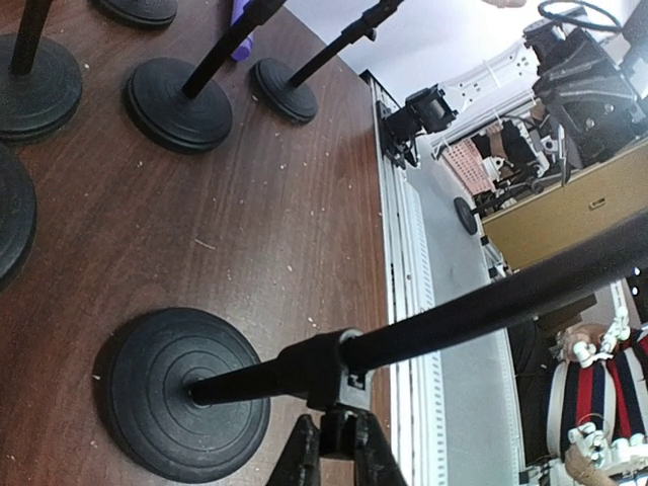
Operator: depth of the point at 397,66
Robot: Approximately 75.6 cm.
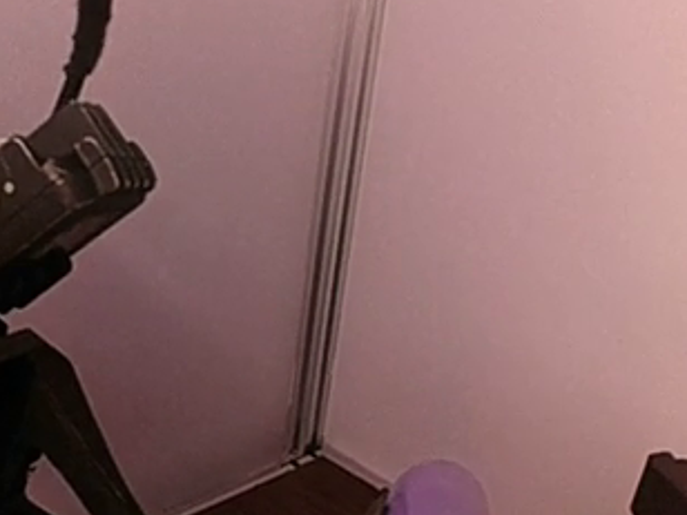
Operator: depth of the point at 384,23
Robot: Approximately 72.1 cm.
